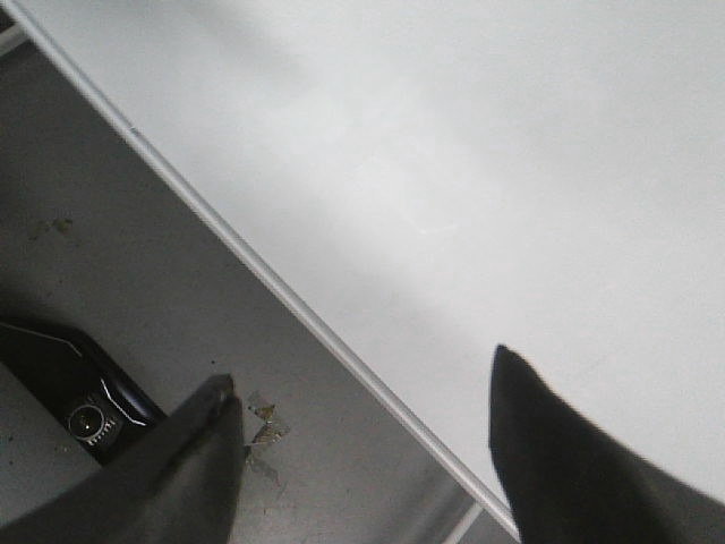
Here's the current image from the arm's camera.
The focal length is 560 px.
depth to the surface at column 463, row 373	38.4cm
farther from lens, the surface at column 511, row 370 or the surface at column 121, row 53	The surface at column 121, row 53
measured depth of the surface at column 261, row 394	109.1cm
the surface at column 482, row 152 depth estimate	30.8cm
